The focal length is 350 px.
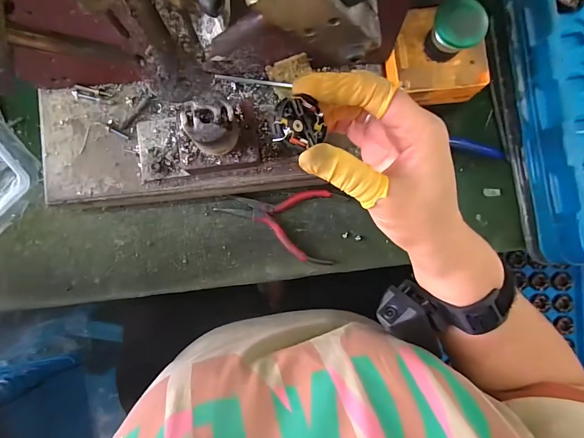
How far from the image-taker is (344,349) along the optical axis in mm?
270

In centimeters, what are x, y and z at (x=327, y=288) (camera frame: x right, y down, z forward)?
(5.3, 10.5, 53.5)

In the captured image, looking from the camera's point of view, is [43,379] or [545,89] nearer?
[545,89]

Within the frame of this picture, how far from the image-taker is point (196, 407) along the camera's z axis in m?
0.234

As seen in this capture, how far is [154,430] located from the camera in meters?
0.226

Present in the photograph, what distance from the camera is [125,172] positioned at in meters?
0.294

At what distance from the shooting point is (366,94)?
0.193m

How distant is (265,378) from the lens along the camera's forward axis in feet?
0.840

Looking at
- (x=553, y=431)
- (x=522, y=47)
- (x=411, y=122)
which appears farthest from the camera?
(x=522, y=47)

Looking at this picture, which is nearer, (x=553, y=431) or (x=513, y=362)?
(x=553, y=431)

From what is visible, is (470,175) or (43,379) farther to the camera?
(43,379)

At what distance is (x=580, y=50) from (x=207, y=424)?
16.88 inches

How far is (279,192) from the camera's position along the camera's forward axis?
0.348 metres

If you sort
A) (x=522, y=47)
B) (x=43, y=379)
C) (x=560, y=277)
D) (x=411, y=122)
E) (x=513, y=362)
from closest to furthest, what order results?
(x=411, y=122) → (x=513, y=362) → (x=522, y=47) → (x=43, y=379) → (x=560, y=277)

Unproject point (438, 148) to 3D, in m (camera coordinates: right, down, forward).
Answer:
(0.082, -0.040, 0.201)

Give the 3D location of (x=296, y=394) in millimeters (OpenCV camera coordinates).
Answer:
(3, 122, 245)

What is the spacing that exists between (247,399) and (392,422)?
0.095 metres

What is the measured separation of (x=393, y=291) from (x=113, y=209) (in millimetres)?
269

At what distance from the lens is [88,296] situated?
1.096 feet

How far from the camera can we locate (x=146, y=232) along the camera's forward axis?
1.116ft

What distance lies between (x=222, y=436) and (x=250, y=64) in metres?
0.275

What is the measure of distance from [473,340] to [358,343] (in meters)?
0.107

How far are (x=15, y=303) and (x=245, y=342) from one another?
0.761 feet
